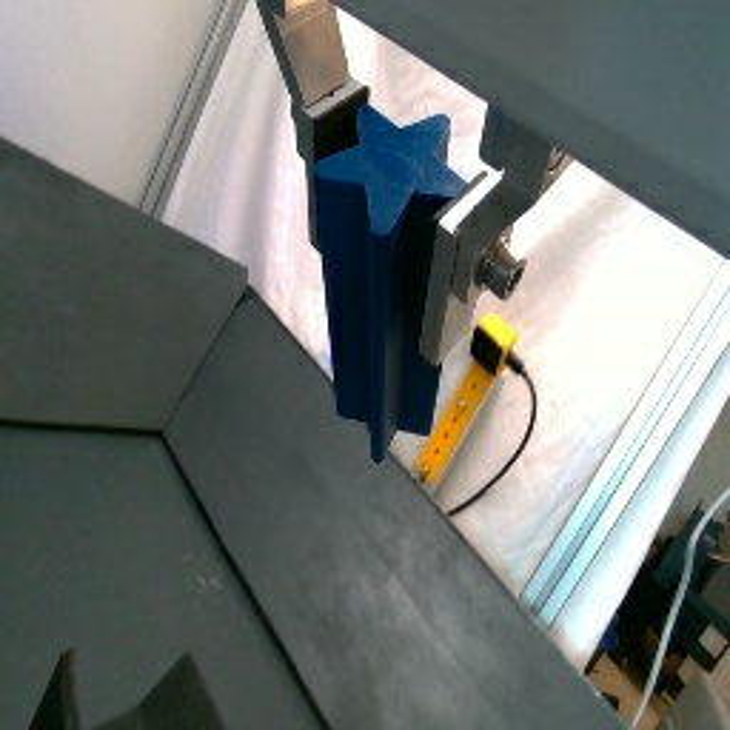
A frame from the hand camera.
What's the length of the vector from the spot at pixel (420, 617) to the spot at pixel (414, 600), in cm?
Around 1.4 centimeters
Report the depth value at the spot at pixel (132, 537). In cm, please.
Around 42.2 centimeters
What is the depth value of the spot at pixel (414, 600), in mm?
Around 457 millimeters
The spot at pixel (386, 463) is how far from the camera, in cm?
Around 53.9 centimeters
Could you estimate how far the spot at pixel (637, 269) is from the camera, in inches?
Around 21.1 inches
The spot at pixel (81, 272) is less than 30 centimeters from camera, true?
No
